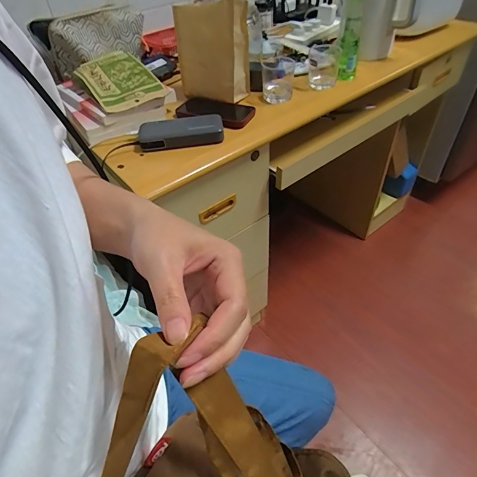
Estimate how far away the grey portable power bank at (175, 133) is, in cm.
67.6
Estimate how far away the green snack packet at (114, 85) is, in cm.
75.6
